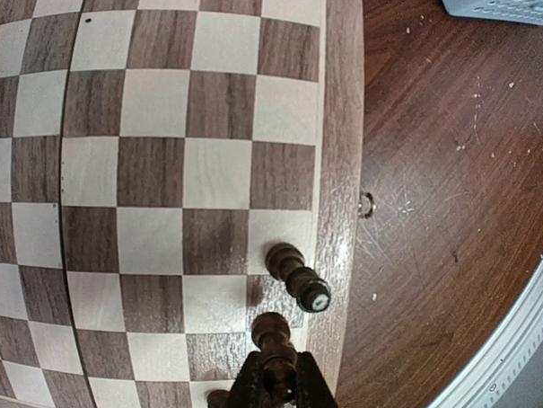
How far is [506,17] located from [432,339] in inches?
11.18

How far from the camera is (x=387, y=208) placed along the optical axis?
0.584ft

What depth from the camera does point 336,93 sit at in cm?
13.8

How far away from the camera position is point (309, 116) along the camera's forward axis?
0.136 meters

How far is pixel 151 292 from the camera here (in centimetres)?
12.8

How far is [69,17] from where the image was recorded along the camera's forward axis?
0.342 ft

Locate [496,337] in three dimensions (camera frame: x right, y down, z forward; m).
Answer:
(0.228, 0.135, 0.227)

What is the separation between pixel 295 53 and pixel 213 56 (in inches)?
1.52

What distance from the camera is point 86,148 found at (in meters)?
0.115

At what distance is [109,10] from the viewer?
0.356ft

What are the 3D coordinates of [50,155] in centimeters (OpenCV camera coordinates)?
(-10.0, -2.2, 11.1)

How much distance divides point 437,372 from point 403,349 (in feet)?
0.204

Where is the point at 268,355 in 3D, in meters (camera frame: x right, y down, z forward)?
(-0.001, 0.052, 0.095)

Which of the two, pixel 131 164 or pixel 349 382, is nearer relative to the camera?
pixel 131 164

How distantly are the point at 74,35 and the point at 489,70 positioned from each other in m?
0.287

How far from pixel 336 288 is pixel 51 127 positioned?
0.160m

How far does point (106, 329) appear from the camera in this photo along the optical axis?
0.125 metres

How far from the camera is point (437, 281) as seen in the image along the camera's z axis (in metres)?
0.195

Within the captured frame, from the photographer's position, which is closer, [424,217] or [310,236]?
[310,236]

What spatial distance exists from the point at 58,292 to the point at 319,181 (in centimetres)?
13.8

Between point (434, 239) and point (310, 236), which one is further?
point (434, 239)
